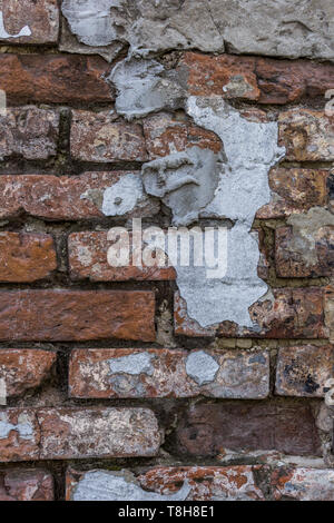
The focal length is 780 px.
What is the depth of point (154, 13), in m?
0.904
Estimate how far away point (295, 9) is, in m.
0.914
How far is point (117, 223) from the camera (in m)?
0.912
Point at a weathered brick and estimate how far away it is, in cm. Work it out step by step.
Pixel: (169, 373)
Edge pixels: (69, 373), (267, 373)
Size in the image = 267 - 69 = 198 px
Physical size ≈ 23.0 cm
Depth = focal length × physical size / size in the image = 780 × 23.0 / 198 = 90.6 cm
